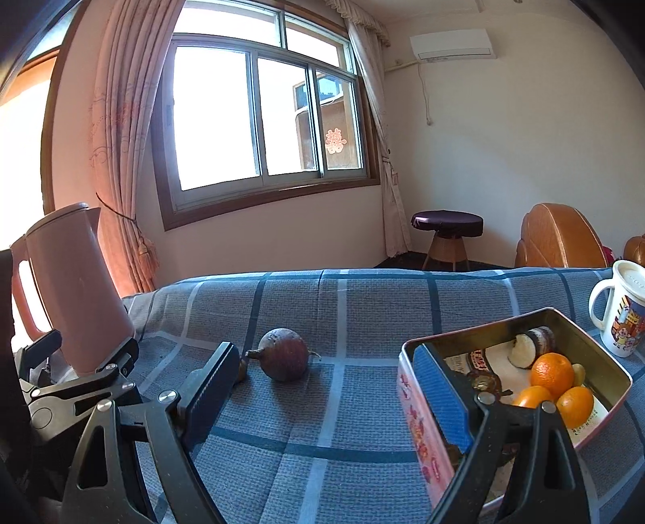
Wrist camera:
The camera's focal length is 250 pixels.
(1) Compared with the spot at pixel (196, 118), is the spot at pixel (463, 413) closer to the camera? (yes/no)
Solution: Yes
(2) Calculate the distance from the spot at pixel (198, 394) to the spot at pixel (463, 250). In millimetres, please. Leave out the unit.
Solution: 2111
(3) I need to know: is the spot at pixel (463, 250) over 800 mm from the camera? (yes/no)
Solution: Yes
